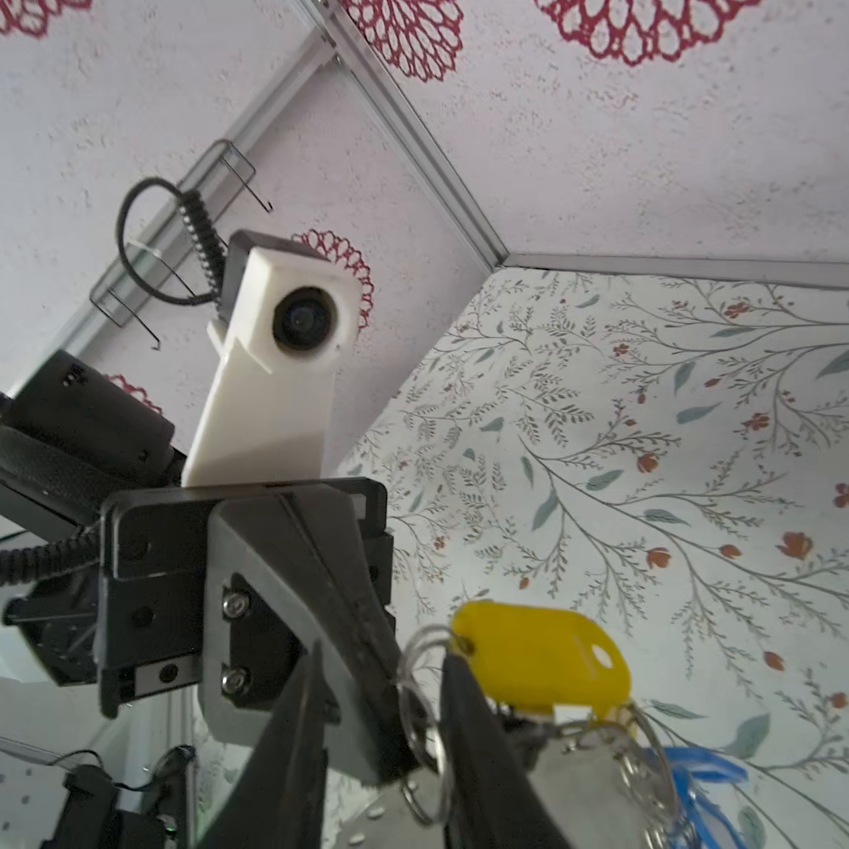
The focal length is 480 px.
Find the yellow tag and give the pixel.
538,666
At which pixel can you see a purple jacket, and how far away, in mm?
not visible
